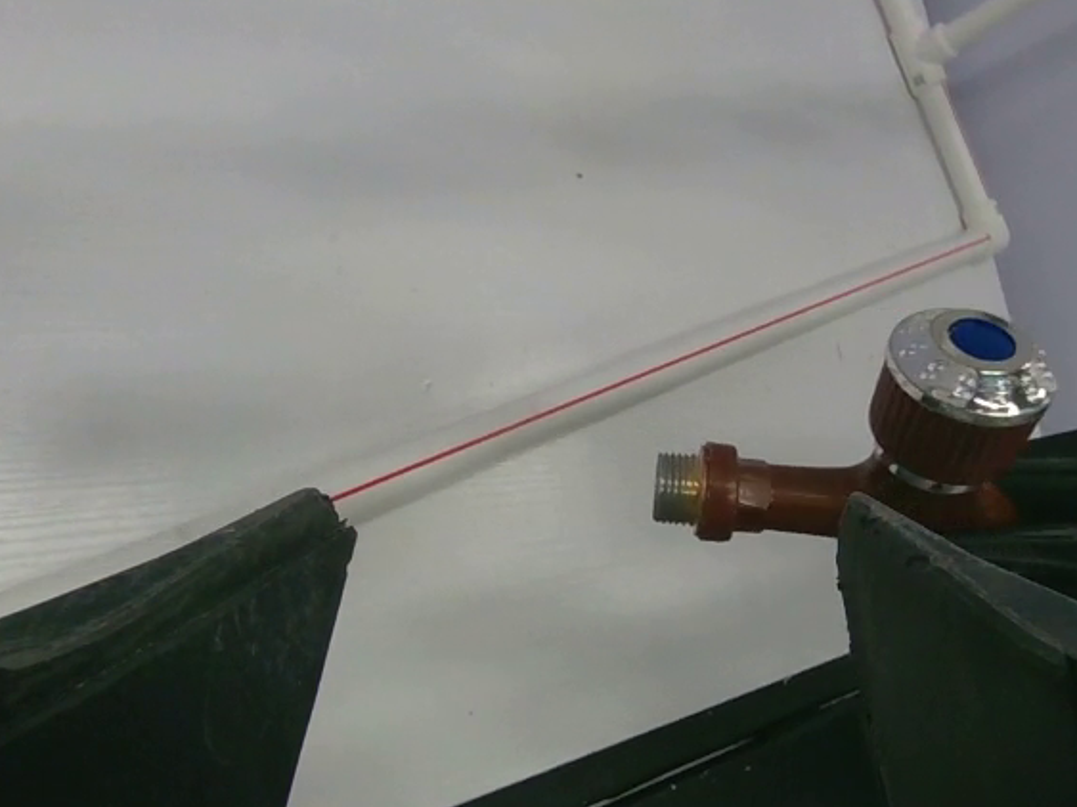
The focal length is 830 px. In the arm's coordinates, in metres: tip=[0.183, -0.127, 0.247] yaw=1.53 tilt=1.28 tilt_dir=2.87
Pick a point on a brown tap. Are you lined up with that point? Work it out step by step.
Brown tap: at (965, 385)
Spot straight below the gripper: (242, 599)
Offset right in the image: about 0.083 m
Offset up in the image: about 0.032 m
Image right, in the arm's axes = (cos(yaw), sin(yaw)) = (cos(1.53), sin(1.53)) = (0.041, 0.999)
Image up, in the arm's axes = (-sin(yaw), cos(yaw)) = (-0.999, 0.041)
Move = offset right * image right + offset up * image up = 0.083 * (0.041, 0.999) + 0.032 * (-0.999, 0.041) = (-0.029, 0.084) m
New position = tip + move = (0.183, -0.127) + (-0.029, 0.084) = (0.154, -0.043) m
Distance to move = sqrt((-0.029)^2 + 0.084^2) = 0.089 m
Lined up (within 0.02 m)? 0.089 >= 0.02, so no
